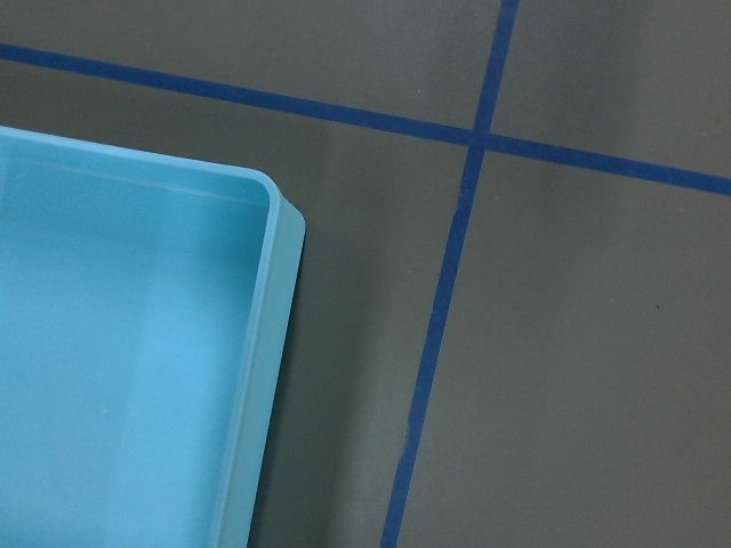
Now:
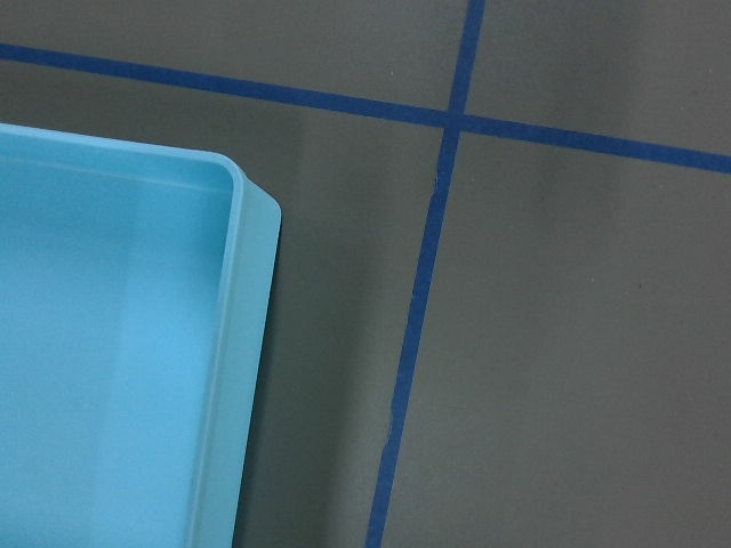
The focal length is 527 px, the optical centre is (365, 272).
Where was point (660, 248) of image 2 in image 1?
[678, 270]
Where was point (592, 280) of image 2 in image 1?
[610, 300]
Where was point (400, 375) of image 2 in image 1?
[418, 387]
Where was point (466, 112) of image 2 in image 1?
[491, 131]
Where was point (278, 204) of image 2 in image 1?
[303, 217]
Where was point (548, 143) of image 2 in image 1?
[571, 164]
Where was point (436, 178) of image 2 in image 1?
[459, 195]
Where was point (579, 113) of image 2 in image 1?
[602, 136]
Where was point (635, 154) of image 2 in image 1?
[656, 178]
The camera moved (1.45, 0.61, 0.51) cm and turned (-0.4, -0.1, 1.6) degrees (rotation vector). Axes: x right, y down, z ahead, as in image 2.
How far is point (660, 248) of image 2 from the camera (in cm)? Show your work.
Same point in image 1: (678, 270)
Lens distortion: small
With the camera's turn undone = (678, 270) rotated by (0.4, 0.1, -1.6) degrees = (679, 258)
Shift in x = 679 - 660 = 19 px
Pixels from centre = 679 - 365 = 314 px
Depth = (focal length * move right - pixels from centre * move ahead) / shift = (527 * 1.45 - 314 * 0.51) / 19 = (764.15 - 160.14) / 19 = 604.01 / 19 = 31.8 cm
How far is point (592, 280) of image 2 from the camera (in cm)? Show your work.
Same point in image 1: (610, 300)
Lens distortion: small
With the camera's turn undone = (610, 300) rotated by (0.4, 0.1, -1.6) degrees = (612, 289)
Shift in x = 612 - 592 = 20 px
Pixels from centre = 612 - 365 = 247 px
Depth = (focal length * move right - pixels from centre * move ahead) / shift = (527 * 1.45 - 247 * 0.51) / 20 = (764.15 - 125.97) / 20 = 638.18 / 20 = 31.9 cm
